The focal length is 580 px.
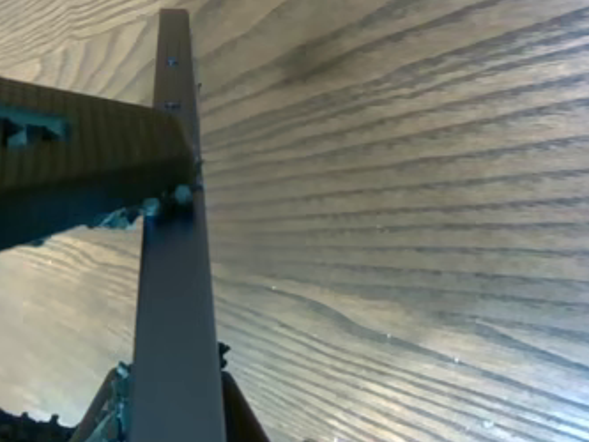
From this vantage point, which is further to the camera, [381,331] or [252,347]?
[252,347]

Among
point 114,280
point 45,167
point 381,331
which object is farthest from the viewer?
point 114,280

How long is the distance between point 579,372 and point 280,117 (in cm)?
12.5

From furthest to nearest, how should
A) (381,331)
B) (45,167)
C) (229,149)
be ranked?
(229,149)
(381,331)
(45,167)

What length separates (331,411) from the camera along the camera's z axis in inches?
9.41

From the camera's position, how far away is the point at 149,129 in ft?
0.231

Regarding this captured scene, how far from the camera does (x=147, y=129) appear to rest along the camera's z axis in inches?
2.77

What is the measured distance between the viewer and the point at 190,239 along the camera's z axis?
0.072m

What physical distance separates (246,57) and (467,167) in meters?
0.098

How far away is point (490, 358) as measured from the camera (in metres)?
0.189

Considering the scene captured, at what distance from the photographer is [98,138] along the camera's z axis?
0.066 meters

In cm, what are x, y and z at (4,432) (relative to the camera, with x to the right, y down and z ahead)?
(-6.3, 4.7, 11.9)

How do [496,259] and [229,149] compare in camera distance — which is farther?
[229,149]

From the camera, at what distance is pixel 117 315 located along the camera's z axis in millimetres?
349

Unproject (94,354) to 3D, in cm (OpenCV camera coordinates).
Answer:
(-13.8, 9.3, 38.5)

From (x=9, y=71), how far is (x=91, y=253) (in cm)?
15.5

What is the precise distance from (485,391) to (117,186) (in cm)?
16.0

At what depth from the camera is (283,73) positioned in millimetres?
217

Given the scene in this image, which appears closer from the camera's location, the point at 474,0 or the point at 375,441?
the point at 474,0

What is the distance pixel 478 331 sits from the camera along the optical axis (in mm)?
189

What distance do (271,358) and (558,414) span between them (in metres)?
0.114

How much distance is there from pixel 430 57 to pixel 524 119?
3.2 centimetres

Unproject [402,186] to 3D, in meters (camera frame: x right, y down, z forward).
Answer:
(0.034, -0.011, 0.195)
